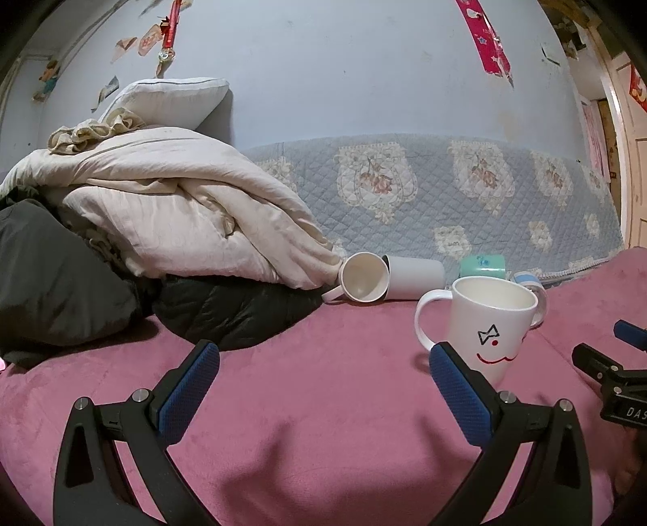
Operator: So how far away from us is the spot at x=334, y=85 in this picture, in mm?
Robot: About 568 mm
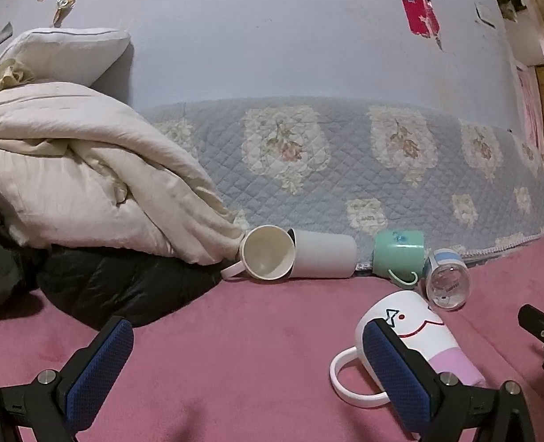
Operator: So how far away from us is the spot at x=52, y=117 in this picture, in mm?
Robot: About 249 mm
